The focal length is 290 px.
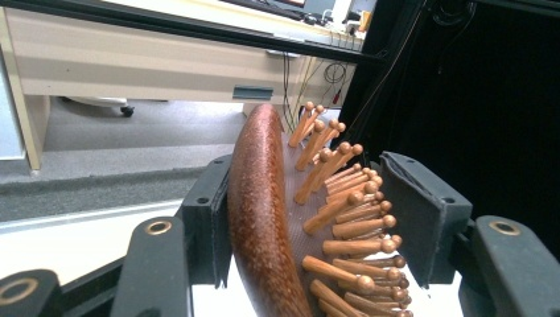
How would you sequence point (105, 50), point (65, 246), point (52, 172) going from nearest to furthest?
point (65, 246) < point (105, 50) < point (52, 172)

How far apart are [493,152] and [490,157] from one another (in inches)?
0.94

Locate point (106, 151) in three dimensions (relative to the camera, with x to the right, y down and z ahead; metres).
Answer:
(-0.824, -0.034, 1.345)

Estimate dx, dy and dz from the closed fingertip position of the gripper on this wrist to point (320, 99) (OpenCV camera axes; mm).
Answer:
(214, -341, 1514)

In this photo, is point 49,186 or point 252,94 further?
point 252,94

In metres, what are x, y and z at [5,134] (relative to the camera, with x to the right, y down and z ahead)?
(-0.981, -0.087, 1.017)

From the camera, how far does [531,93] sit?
39.39 inches

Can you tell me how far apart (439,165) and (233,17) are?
1117 mm

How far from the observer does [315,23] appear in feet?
4.78

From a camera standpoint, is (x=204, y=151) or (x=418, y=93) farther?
(x=204, y=151)

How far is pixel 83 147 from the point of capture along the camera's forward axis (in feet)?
4.35

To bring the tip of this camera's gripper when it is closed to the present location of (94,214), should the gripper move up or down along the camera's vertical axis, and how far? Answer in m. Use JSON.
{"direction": "down", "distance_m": 0.195}

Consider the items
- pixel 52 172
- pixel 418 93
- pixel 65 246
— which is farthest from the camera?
pixel 418 93

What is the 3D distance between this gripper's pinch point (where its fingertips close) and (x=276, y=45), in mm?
951

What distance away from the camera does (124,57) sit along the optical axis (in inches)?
42.45

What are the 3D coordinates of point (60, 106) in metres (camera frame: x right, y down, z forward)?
(-1.203, -0.284, 1.549)

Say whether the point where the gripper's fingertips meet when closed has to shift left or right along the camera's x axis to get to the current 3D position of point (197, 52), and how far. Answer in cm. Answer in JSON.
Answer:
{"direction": "left", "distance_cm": 35.5}

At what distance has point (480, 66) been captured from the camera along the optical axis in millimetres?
1132

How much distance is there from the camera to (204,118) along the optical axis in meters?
1.86

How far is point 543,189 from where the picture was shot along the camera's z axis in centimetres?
100.6

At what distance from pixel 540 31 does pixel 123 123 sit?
185.1 cm

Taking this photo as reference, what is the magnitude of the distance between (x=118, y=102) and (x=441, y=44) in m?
1.65

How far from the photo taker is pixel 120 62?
3.560 feet

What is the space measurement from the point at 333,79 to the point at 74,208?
1330 millimetres

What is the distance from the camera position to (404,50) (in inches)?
47.52

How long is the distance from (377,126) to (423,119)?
0.713ft

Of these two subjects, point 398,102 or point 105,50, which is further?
point 398,102
